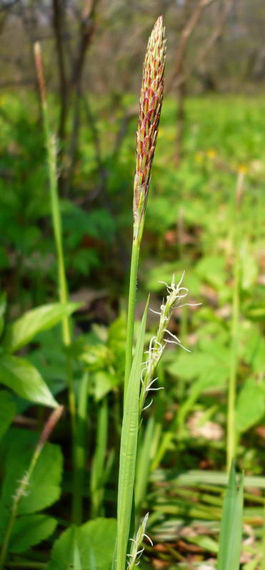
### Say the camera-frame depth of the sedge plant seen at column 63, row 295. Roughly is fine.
Roughly 13in.

